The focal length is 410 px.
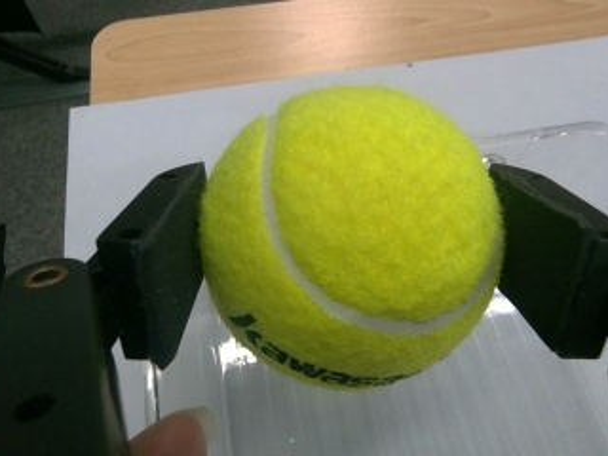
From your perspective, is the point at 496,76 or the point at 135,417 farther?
the point at 496,76

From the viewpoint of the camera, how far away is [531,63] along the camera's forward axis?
0.833ft

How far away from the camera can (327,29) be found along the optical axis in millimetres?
302

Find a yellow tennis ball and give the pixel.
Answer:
(352, 232)

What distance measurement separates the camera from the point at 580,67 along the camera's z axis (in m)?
0.253

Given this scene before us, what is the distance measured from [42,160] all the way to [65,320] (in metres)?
1.145

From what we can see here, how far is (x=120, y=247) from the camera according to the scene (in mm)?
74

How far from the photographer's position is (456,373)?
0.168m

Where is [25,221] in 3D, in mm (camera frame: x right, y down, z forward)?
(-625, -15, 945)

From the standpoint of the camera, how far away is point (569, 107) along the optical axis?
23.7 cm

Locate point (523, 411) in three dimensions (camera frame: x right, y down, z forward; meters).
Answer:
(0.089, 0.074, 0.162)

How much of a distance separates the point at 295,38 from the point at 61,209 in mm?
864

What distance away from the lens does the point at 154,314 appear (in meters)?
0.079

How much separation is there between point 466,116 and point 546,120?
4.7cm

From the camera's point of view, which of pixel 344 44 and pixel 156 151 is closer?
pixel 156 151

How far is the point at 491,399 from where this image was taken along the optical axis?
0.164 m

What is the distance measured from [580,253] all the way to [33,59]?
129.6 centimetres

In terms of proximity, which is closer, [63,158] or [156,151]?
[156,151]
